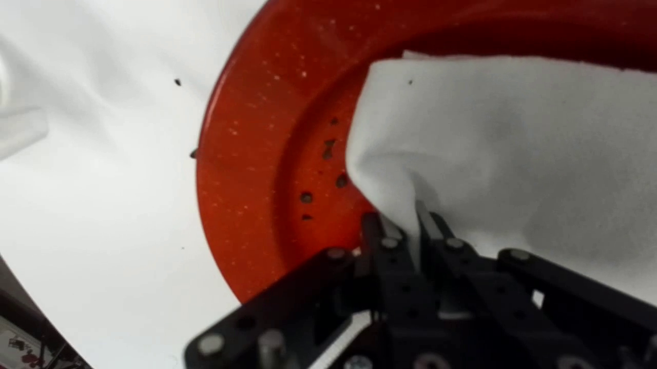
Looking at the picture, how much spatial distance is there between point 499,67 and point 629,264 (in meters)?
0.098

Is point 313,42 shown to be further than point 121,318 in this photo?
No

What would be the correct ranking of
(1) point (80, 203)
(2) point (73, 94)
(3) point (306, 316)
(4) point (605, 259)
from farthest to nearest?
(1) point (80, 203), (2) point (73, 94), (4) point (605, 259), (3) point (306, 316)

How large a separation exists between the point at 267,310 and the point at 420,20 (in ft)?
0.339

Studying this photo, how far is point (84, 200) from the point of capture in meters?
0.245

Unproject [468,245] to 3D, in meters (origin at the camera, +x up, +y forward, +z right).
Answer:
(-0.021, 0.131, 0.049)

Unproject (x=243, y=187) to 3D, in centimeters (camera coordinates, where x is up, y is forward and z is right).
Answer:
(-0.1, 15.8, -3.6)

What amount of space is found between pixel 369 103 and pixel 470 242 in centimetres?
7.7

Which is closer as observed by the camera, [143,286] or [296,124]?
[296,124]

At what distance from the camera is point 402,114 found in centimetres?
14.5

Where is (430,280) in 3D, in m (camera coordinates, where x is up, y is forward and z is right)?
(-0.033, 0.132, 0.036)

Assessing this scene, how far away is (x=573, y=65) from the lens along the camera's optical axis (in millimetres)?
129

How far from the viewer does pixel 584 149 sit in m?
0.141

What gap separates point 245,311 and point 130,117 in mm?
153

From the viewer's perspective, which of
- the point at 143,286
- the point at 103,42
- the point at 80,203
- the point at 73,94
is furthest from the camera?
the point at 143,286

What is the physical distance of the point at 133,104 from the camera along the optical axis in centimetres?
19.8

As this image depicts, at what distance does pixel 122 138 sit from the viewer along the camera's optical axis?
212 millimetres

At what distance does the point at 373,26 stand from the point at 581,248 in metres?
0.124

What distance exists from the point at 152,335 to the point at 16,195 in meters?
0.150

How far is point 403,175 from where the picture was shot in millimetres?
152

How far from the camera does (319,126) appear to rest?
0.505ft

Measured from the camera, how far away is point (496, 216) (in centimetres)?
16.0

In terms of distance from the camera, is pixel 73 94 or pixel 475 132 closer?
pixel 475 132
